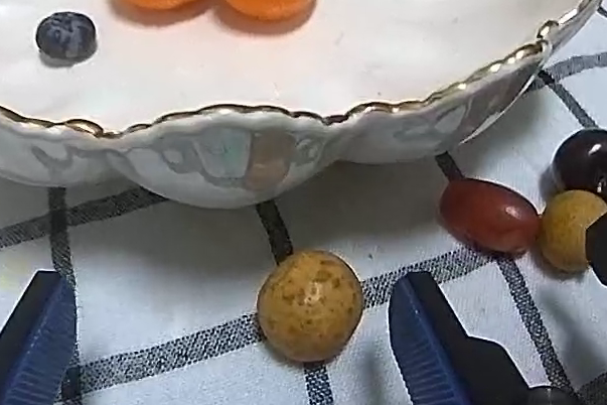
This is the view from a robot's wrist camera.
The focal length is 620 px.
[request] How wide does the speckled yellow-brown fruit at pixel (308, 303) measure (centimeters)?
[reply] 2.4cm
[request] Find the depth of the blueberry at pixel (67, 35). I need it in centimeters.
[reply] Roughly 21.5cm from the viewpoint.
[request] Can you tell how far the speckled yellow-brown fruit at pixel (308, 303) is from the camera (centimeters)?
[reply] Depth: 13.4cm.
